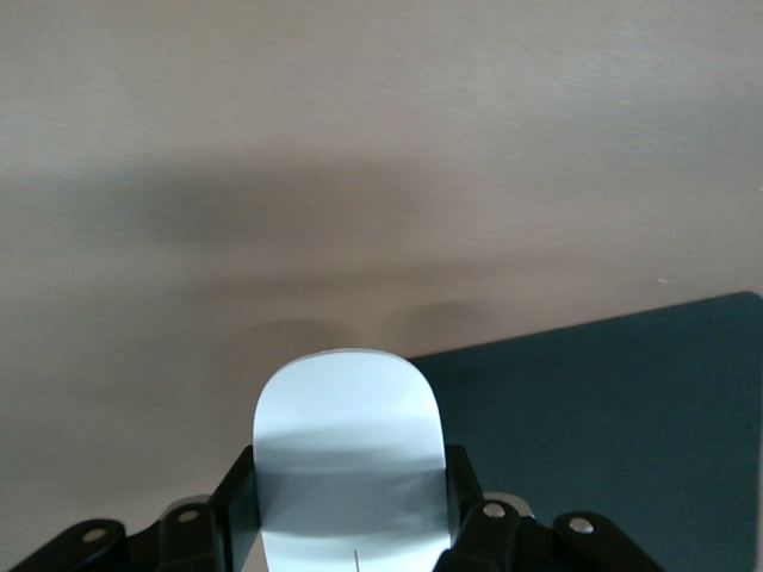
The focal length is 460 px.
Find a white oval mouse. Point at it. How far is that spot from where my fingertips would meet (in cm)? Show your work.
Where the fingertips would meet: at (356, 465), depth ≈ 16.4 cm
White oval mouse: at (348, 441), depth ≈ 14.1 cm
Ahead = object depth − fingertip depth = 14.1 − 16.4 = -2.3 cm
Right of the fingertips ≈ -0.1 cm
Down from the fingertips ≈ -1.6 cm
Straight-line distance = √(ahead² + right² + down²) = √((-2.3)² + (-0.1)² + (-1.6)²) = 2.8 cm
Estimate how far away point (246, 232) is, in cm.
18.1
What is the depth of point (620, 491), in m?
0.221
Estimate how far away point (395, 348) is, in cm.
19.7
